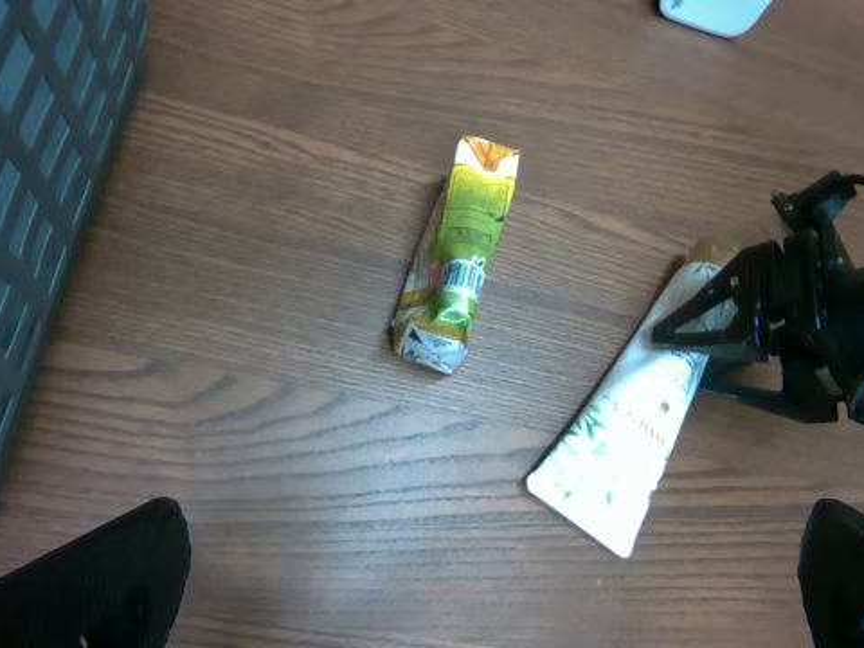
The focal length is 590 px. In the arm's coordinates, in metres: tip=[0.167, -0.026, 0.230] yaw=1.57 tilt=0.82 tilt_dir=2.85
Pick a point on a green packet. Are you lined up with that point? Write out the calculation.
Green packet: pixel (436, 312)
Going straight down, the gripper lands at: (351, 522)
Error right in the picture ≈ 0.033 m
Error up in the picture ≈ 0.107 m
Picture right, in the arm's axes = (cos(yaw), sin(yaw)) = (cos(1.57), sin(1.57)) = (0.001, 1.000)
Picture up, in the arm's axes = (-sin(yaw), cos(yaw)) = (-1.000, 0.001)
Move = error right × picture right + error up × picture up = 0.033 × (0.001, 1.000) + 0.107 × (-1.000, 0.001) = (-0.107, 0.033) m
Goal = tip + move = (0.167, -0.026) + (-0.107, 0.033) = (0.060, 0.007) m
Distance to move = √((-0.107)² + 0.033²) = 0.112 m
Lined up (within 0.02 m)? 0.112 ≥ 0.02, so no
